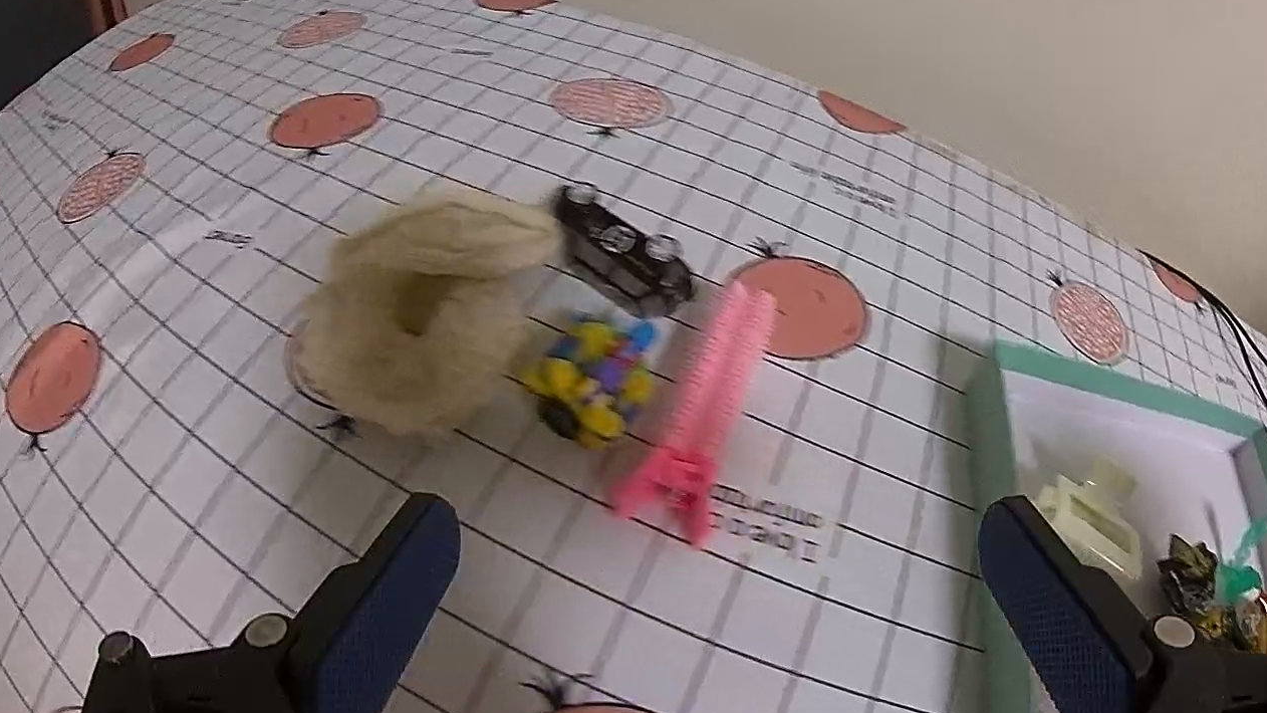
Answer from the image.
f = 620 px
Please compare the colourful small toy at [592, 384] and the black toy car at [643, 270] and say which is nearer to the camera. colourful small toy
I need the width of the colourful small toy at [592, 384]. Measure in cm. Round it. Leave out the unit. 5
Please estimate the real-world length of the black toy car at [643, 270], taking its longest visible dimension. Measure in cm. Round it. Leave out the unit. 7
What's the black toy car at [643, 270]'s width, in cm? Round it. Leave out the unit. 3
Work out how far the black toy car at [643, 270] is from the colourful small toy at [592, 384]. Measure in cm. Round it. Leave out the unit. 6
